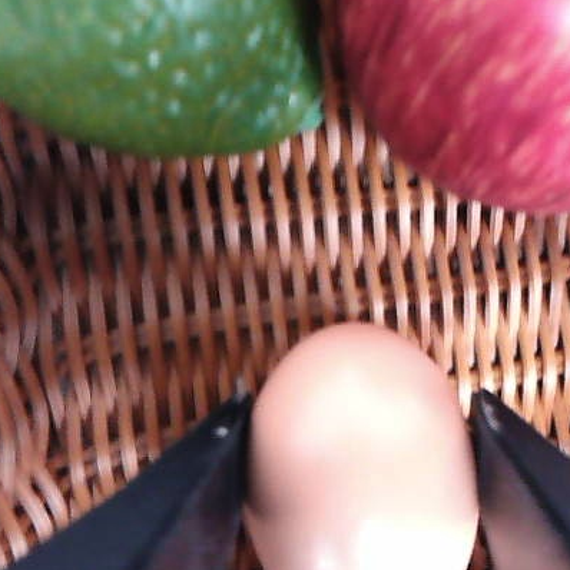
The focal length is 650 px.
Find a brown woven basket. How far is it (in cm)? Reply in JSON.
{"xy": [88, 295], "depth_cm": 13.2}
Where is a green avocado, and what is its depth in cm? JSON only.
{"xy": [145, 33], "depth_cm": 8.4}
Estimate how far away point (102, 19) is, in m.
0.082
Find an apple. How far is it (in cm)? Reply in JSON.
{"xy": [550, 62], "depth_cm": 7.3}
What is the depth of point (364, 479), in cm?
9.9
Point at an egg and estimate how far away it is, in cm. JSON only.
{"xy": [363, 506], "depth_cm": 9.7}
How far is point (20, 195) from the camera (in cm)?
12.7
